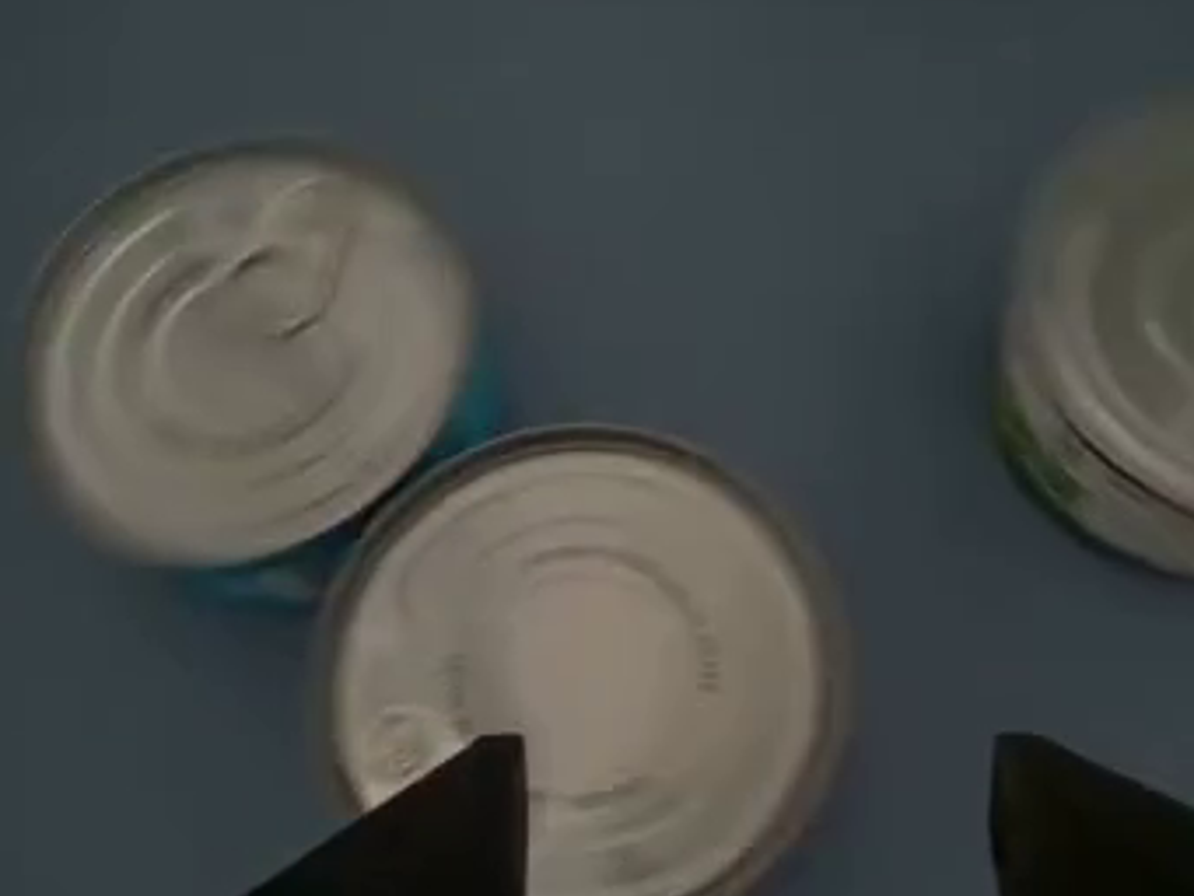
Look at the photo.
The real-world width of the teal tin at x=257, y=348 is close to 8.5 centimetres.
